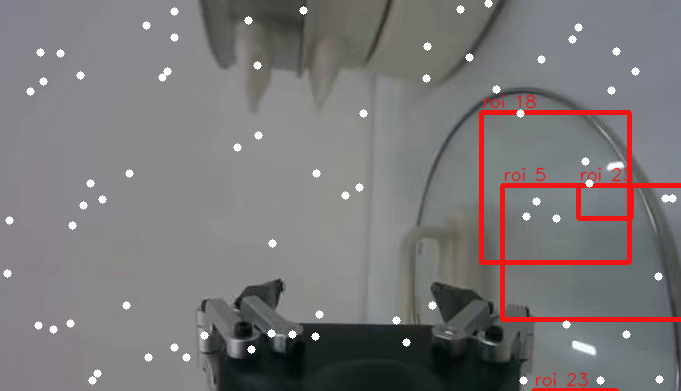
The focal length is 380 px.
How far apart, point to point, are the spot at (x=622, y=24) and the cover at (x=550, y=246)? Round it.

approximately 12 centimetres

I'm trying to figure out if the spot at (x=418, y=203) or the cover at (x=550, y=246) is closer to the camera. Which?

the cover at (x=550, y=246)

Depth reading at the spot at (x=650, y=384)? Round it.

approximately 16 centimetres

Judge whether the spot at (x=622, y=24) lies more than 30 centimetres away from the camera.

nope

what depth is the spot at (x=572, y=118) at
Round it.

approximately 20 centimetres

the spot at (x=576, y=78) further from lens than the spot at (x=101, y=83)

nope

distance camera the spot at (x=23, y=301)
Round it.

approximately 56 centimetres

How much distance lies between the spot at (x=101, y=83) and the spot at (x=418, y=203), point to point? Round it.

approximately 52 centimetres

